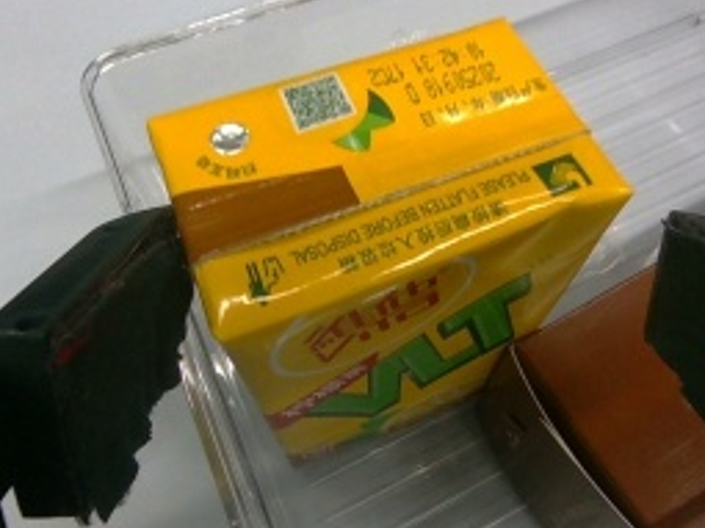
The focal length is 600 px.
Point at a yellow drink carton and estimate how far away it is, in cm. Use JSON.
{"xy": [399, 192], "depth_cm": 8.4}
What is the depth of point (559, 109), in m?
0.092
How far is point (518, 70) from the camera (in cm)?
9.6
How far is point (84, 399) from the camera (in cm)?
6.5
